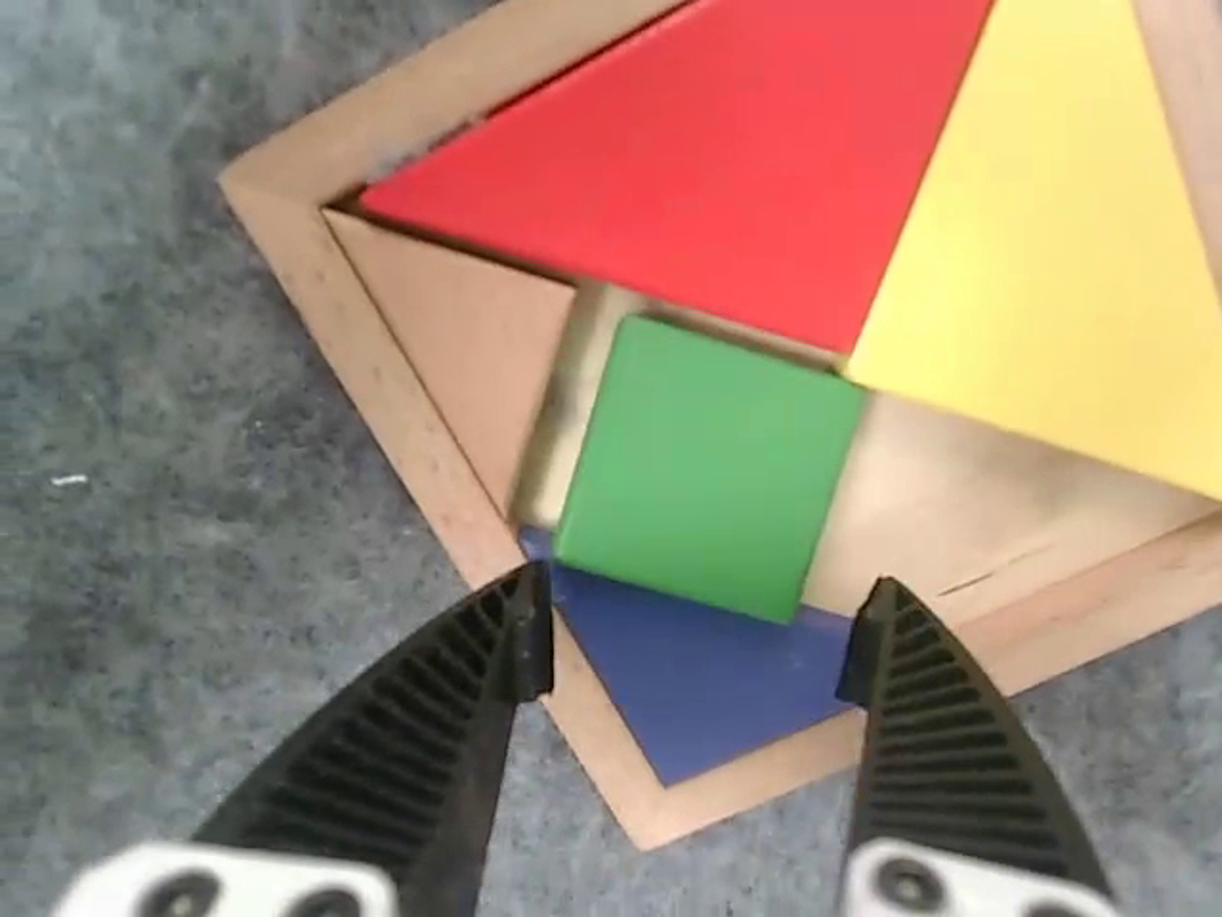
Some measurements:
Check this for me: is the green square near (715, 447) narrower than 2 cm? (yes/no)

no

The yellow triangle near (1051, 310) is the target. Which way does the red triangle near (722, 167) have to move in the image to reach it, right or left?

right

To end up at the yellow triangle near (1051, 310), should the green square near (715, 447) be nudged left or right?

right

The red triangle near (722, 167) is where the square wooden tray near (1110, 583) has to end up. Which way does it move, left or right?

left

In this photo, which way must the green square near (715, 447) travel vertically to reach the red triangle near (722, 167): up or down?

up

